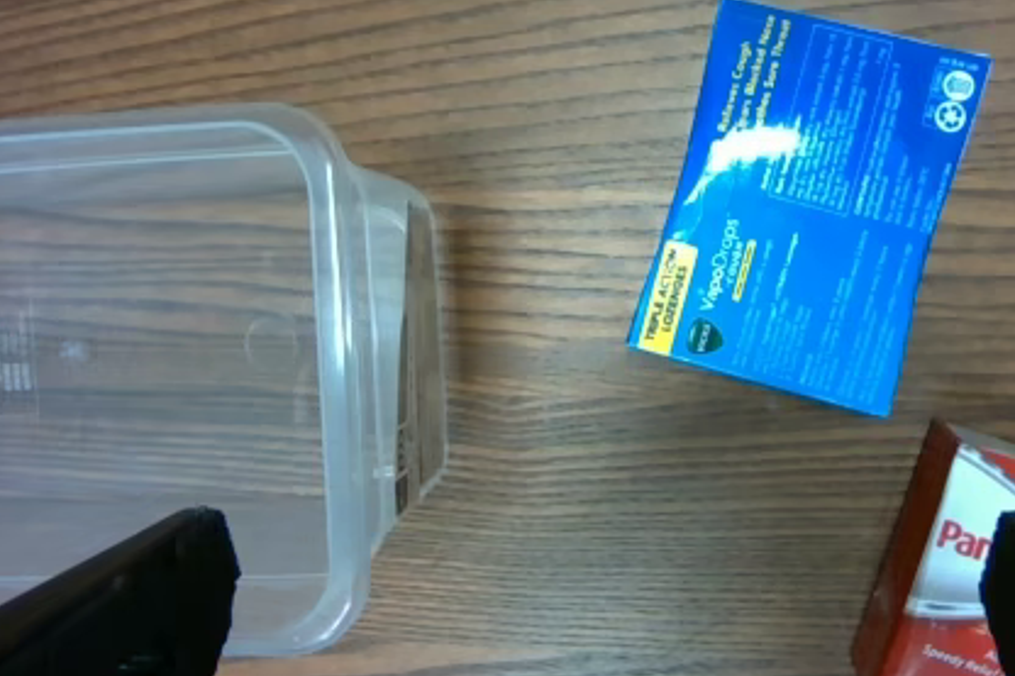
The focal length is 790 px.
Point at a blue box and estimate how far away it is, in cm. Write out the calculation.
Pixel: (835, 101)
Edge pixels: (760, 381), (857, 28)
Apparent span = sqrt((857 - 760)^2 + (381 - 28)^2) = 366 px
True span: about 11.0 cm
Distance = focal length * true span / apparent span = 790 * 11.0 / 366 = 23.7 cm
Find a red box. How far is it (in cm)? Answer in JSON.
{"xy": [928, 667], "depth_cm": 23.1}
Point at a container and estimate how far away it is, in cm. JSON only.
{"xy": [135, 345], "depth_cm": 30.2}
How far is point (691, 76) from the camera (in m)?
0.27
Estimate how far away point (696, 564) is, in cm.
27.3
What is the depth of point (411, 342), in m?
0.24
